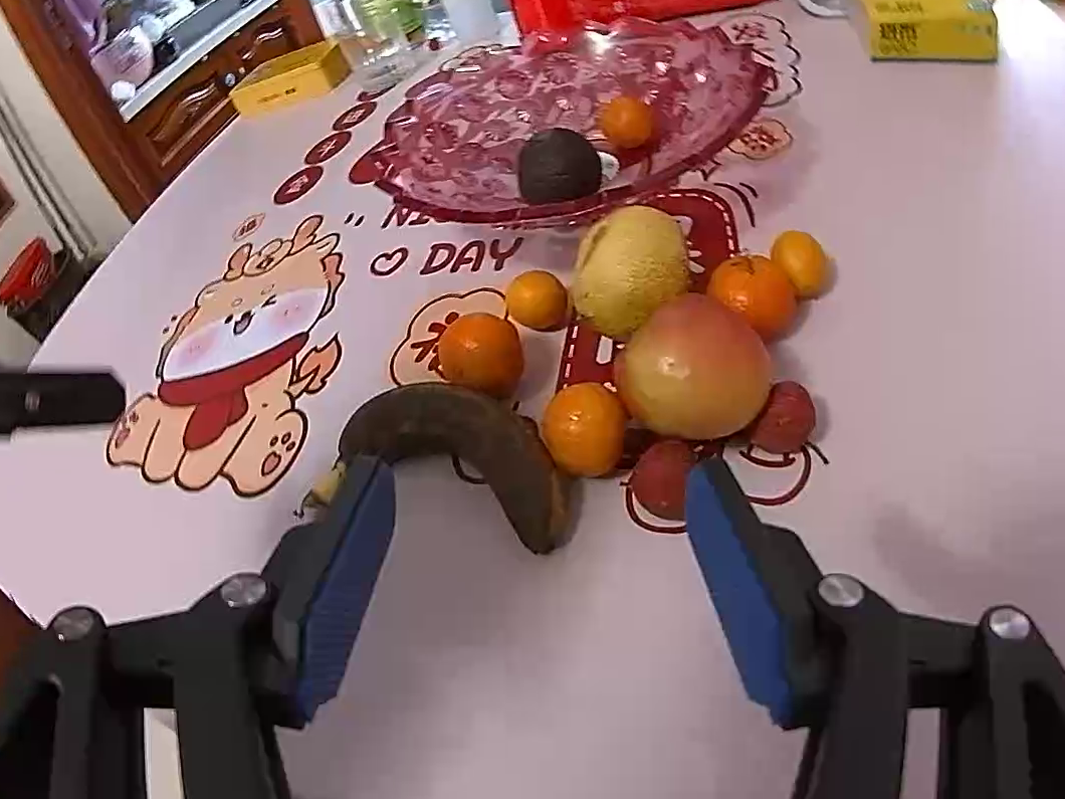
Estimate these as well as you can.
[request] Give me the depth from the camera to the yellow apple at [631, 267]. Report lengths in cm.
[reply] 28.1 cm
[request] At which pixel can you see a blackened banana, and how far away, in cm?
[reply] [468, 436], 27.7 cm
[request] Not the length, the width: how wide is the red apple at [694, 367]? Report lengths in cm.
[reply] 6.1 cm
